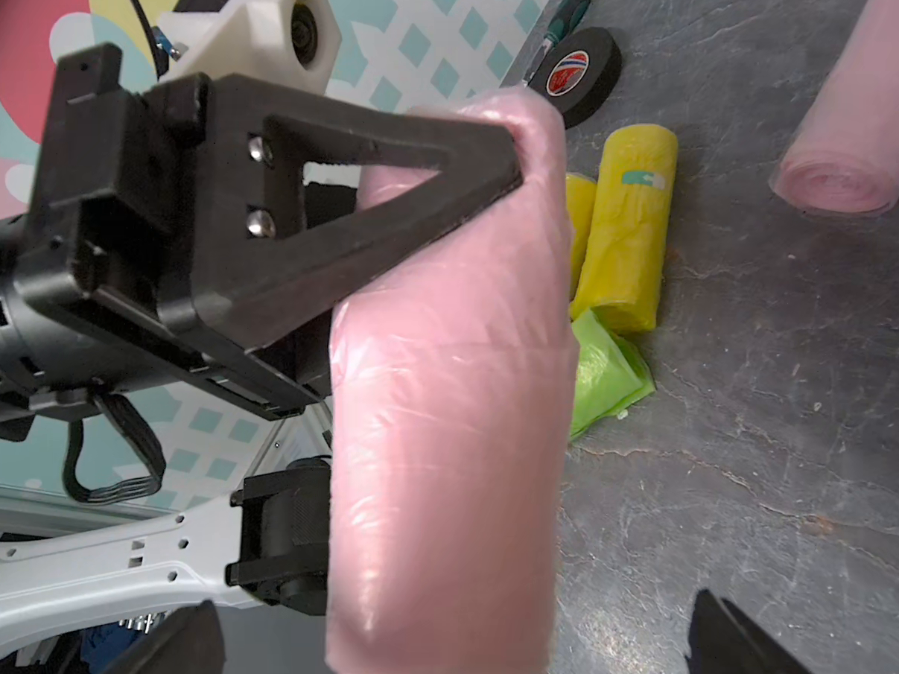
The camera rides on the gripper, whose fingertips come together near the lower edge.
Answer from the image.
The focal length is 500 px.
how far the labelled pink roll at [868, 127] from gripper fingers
307 millimeters
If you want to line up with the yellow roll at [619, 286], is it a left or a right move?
right
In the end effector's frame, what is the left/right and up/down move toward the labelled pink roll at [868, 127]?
right: 209 millimeters / up: 73 millimeters
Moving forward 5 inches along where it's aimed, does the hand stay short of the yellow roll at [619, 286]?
yes
